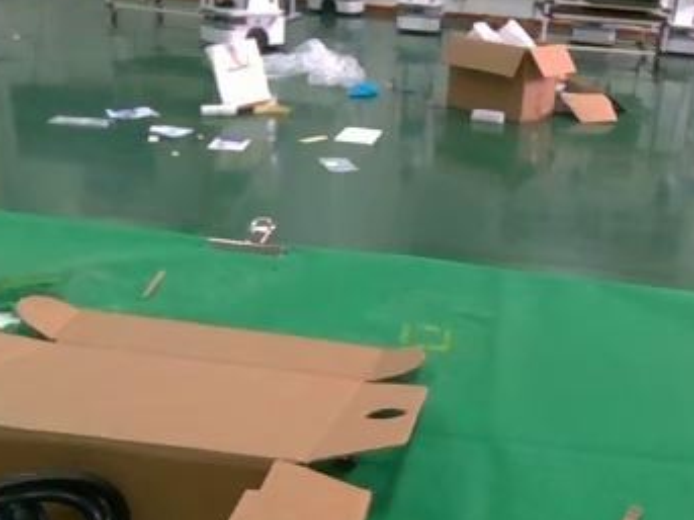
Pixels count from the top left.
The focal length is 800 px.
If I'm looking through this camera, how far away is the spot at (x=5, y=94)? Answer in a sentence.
It's about 14.1 ft away.

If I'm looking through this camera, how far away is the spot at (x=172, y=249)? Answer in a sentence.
It's about 2.5 ft away.

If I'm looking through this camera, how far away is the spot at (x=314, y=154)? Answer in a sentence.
It's about 12.0 ft away.

